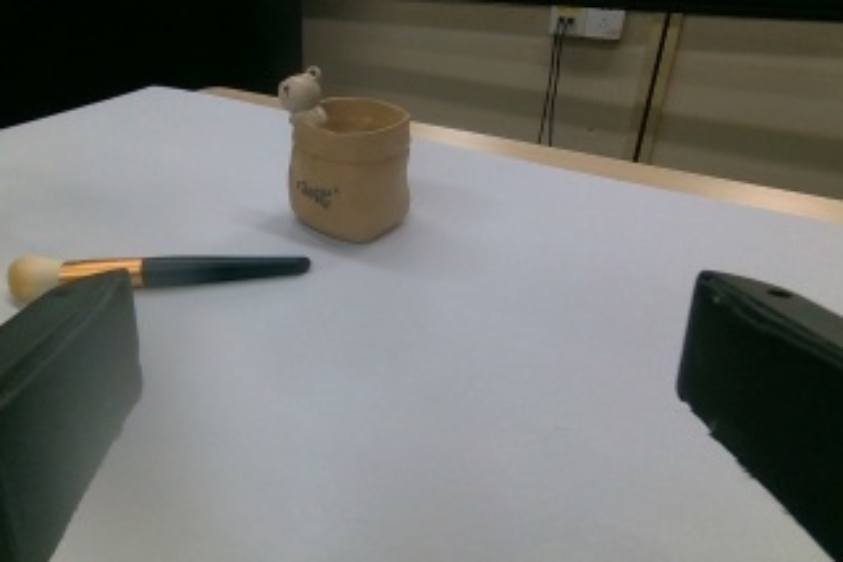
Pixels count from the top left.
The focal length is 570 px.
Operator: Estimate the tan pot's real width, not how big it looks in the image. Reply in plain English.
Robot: Approximately 7.6 cm.
